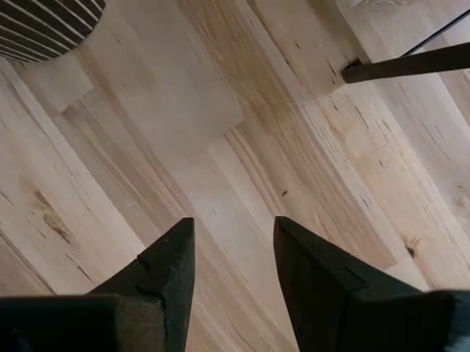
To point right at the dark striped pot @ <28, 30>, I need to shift 11.5 centimetres to the left and 7.1 centimetres up.
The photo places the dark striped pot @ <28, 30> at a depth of 18.4 centimetres.
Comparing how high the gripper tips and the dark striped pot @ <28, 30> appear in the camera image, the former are lower.
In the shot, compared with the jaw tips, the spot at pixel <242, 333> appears lower.
